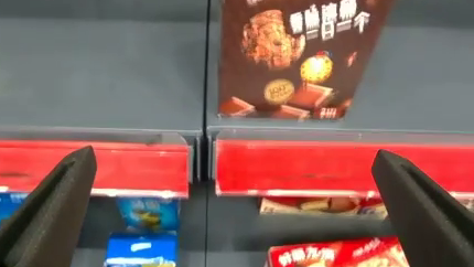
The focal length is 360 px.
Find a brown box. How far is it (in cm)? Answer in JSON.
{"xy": [306, 44], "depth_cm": 20.9}
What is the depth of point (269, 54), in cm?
21.6
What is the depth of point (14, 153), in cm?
25.2
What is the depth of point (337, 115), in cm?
25.2
